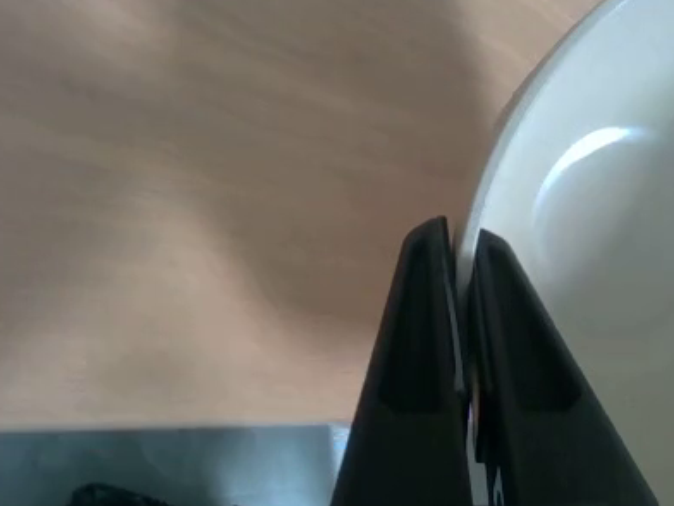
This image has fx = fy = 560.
Where along the depth axis is point (552, 264), counting from the camera?
=> 16.6 cm.
From where this photo was taken, how far away is point (606, 102)?
=> 15.2 cm.
How far off is point (480, 12) from whoever took this picture?
=> 17.9 cm.
How far does the camera sit from point (669, 171)?
=> 16.8 cm.
Can you see whether point (262, 451) or point (609, 233) is farther from the camera?
=> Point (262, 451).
